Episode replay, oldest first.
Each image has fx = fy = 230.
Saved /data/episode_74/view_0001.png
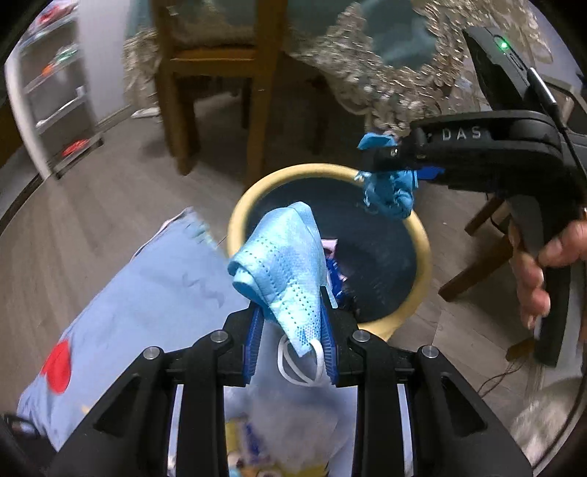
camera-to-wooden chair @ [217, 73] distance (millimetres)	360
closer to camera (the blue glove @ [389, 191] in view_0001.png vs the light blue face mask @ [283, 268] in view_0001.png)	light blue face mask
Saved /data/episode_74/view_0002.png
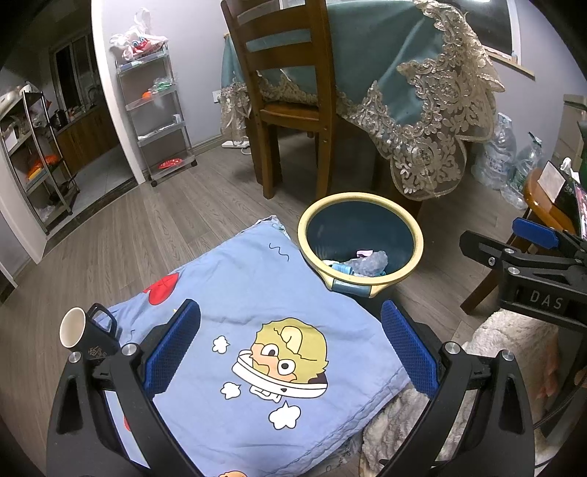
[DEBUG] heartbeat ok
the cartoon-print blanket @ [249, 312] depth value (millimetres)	367
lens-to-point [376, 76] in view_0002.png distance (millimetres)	382
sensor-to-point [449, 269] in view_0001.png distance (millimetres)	575
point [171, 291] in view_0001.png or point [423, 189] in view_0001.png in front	point [171, 291] in view_0001.png
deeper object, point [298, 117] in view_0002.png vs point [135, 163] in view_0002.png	point [135, 163] in view_0002.png
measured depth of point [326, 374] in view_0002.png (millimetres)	283
